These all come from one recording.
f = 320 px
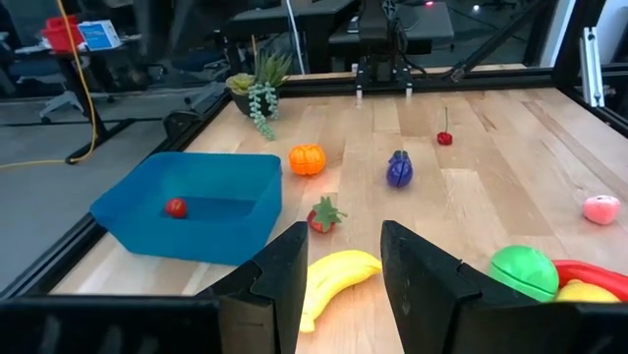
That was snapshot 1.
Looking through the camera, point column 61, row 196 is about 79 in away.
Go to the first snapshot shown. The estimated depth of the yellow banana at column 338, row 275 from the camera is 11 in.
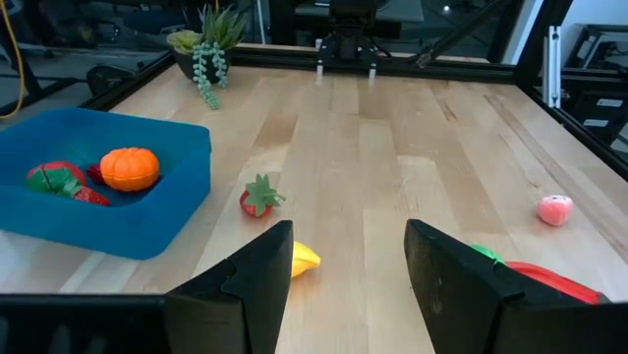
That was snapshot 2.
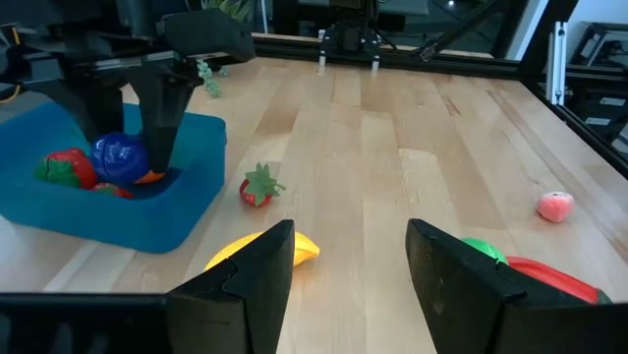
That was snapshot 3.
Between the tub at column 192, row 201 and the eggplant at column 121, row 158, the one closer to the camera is the eggplant.
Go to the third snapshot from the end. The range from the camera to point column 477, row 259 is 12 in.
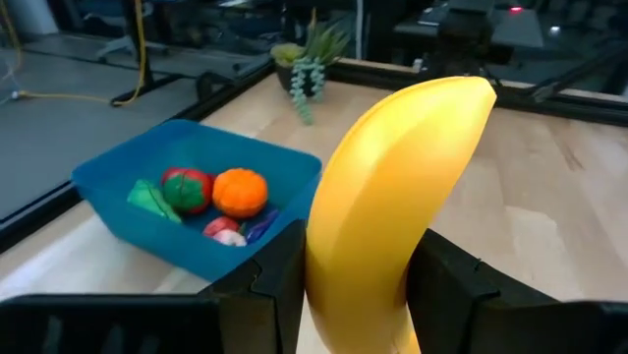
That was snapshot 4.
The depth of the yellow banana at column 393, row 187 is 3 in.
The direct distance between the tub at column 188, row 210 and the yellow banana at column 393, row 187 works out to 11 in.
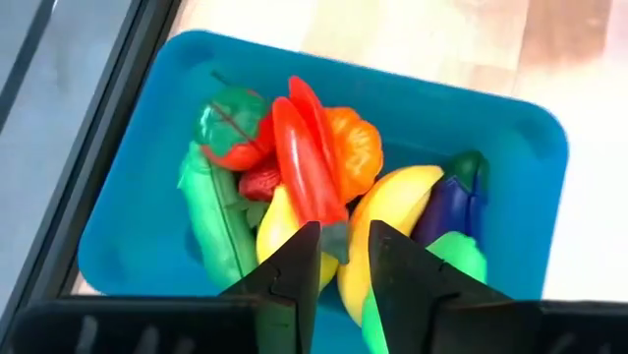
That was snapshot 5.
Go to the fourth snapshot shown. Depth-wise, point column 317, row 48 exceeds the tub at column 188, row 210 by 9 in.
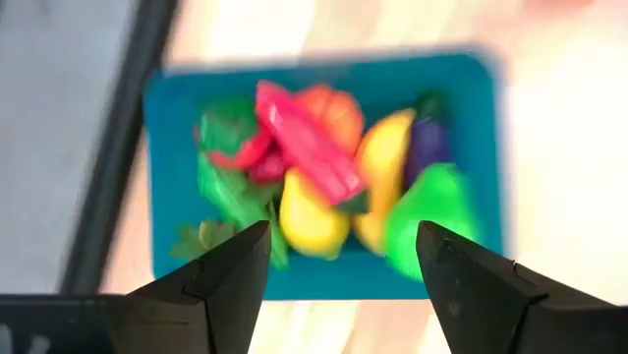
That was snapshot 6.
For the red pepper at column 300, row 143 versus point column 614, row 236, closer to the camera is the red pepper at column 300, row 143.
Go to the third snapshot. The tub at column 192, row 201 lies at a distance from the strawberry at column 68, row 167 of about 5 in.
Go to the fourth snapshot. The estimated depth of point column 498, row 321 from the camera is 2 in.
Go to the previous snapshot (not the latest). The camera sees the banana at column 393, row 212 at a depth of 6 in.
